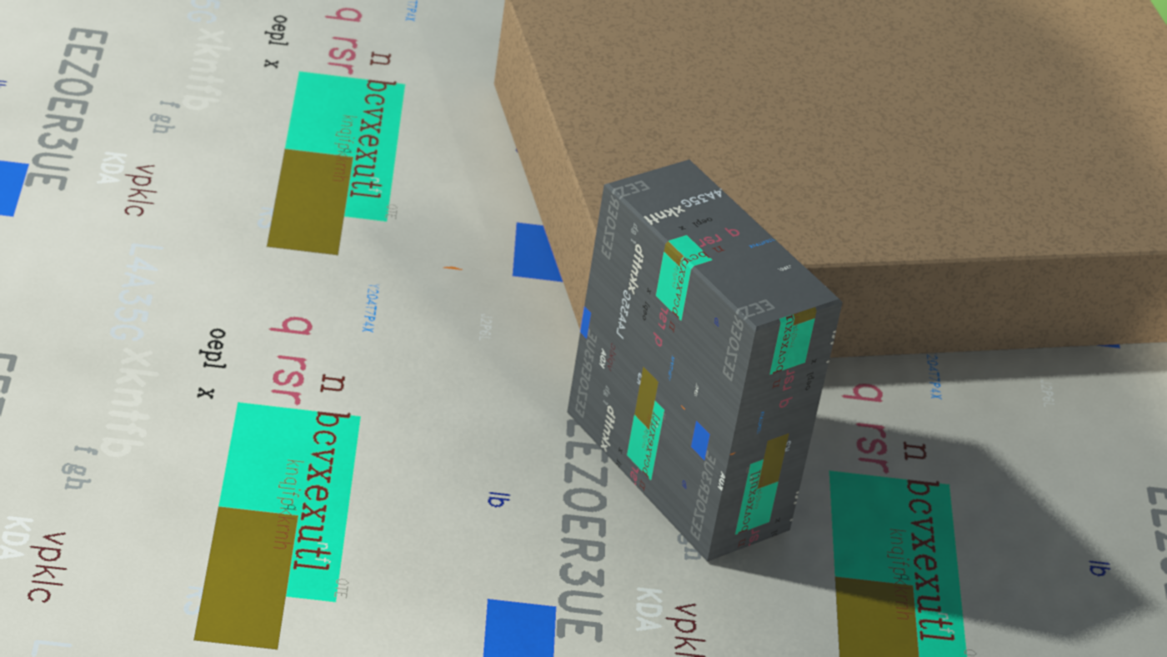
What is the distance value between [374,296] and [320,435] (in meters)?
0.066

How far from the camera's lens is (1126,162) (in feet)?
3.041

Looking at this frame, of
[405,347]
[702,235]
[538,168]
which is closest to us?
[702,235]

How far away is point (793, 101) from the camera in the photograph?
93.0 centimetres

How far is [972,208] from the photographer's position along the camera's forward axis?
0.897m

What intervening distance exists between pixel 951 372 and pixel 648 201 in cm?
13.9

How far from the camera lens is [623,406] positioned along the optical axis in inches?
32.54

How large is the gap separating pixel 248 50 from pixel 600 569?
258mm

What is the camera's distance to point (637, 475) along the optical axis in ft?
2.724

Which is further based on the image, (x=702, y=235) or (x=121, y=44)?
(x=121, y=44)

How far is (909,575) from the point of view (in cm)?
81.9

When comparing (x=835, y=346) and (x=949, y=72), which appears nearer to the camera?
(x=835, y=346)

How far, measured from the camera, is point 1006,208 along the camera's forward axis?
2.950 feet

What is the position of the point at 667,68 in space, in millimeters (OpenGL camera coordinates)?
(26, 81, -935)

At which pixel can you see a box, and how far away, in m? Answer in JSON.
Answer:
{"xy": [701, 357], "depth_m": 0.787}

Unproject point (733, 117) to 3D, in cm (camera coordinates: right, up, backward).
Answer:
(4.6, 6.4, -91.8)

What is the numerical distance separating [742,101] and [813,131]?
25 millimetres

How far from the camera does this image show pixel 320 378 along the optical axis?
852 mm
